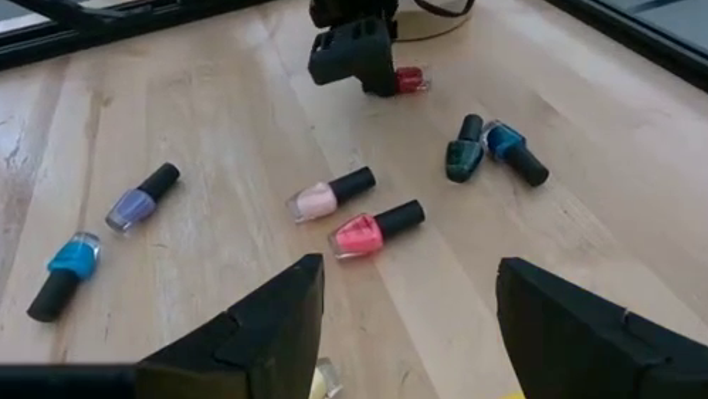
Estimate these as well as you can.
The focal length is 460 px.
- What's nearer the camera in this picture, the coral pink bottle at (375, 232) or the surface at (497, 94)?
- The coral pink bottle at (375, 232), I think.
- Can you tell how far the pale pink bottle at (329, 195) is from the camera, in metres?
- Approximately 0.309 metres.
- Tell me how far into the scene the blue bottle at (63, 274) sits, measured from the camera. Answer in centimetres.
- I'd estimate 29.2 centimetres.
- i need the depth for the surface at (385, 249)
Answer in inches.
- That's 11.4 inches.
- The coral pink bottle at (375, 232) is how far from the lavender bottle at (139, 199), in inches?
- Somewhere around 6.9 inches.
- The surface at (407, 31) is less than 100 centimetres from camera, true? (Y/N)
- Y.
